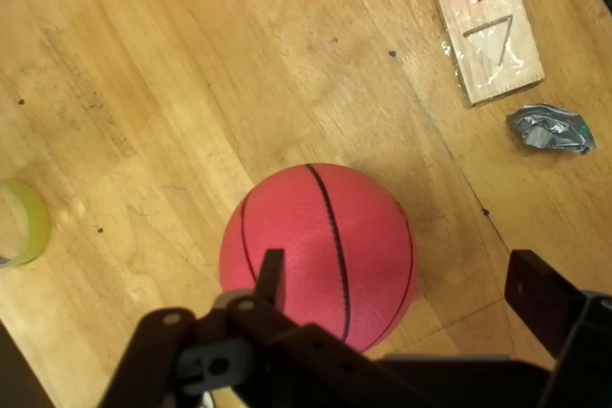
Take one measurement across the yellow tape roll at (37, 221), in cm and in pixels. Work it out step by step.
True span ≈ 8.6 cm
Edge pixels: (3, 179), (3, 267)
Span in the image = 267 - 179 = 88 px
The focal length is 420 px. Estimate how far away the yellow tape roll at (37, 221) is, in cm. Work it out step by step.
Distance = focal length · true span / span in the image = 420 · 8.6 / 88 = 41.0 cm
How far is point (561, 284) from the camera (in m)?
0.129
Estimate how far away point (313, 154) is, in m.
0.347
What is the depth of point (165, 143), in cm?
36.7
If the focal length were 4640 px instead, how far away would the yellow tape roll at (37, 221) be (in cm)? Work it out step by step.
Distance = focal length · true span / span in the image = 4640 · 8.6 / 88 = 453.5 cm
